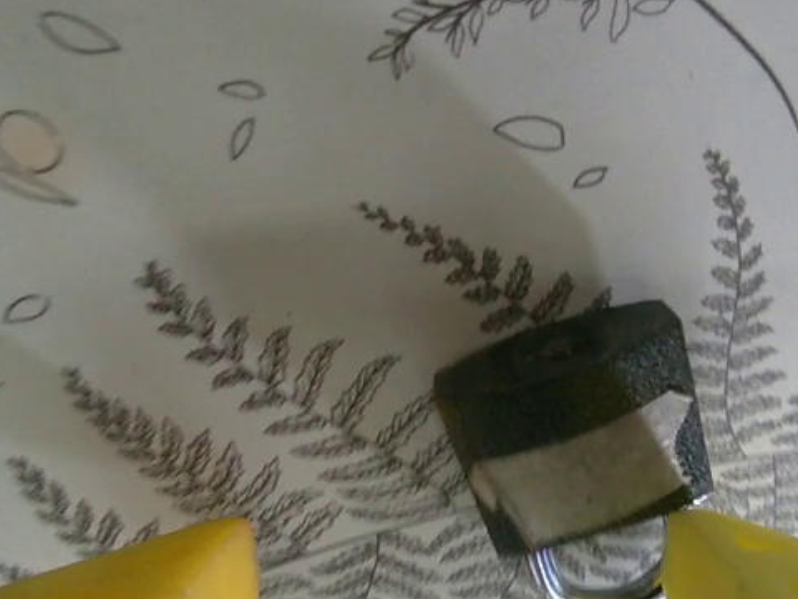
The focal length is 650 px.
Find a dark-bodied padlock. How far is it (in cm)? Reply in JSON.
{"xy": [573, 420], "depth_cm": 8.0}
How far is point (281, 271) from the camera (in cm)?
8.3
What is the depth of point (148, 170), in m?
0.077
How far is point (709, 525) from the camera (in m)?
0.084
